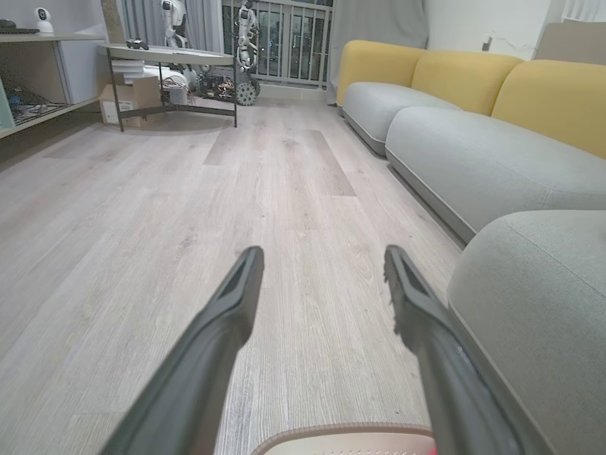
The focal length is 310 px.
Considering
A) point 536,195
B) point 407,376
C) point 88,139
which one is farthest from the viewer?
point 88,139

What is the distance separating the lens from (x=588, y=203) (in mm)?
727

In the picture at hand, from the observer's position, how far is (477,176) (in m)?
0.95

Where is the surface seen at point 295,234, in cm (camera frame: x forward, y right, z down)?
(108.4, -2.5, 2.2)

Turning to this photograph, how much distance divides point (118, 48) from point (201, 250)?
1.43 metres

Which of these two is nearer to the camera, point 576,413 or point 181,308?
point 576,413

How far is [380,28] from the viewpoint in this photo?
3068 mm

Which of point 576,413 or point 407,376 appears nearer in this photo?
point 576,413

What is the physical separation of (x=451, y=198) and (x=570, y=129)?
26.22 inches

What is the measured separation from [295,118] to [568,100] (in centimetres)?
195.4

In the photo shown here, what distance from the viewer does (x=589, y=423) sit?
35.2cm

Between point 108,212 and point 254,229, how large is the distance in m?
0.51

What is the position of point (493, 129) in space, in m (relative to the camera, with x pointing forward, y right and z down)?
(1.193, 0.787, -0.406)

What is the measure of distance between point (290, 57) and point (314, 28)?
0.41 meters

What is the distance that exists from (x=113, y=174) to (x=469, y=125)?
1541mm

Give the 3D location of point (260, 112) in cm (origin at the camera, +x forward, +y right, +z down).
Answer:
(271.2, -37.2, -101.1)

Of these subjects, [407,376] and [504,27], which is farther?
[504,27]

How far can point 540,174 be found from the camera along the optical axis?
0.79 metres

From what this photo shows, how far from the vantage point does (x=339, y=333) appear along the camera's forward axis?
0.73 meters

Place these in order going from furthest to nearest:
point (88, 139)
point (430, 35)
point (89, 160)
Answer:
point (430, 35) → point (88, 139) → point (89, 160)

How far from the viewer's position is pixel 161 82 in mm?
2415

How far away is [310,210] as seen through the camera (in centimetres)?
123.3

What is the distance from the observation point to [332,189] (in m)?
1.44
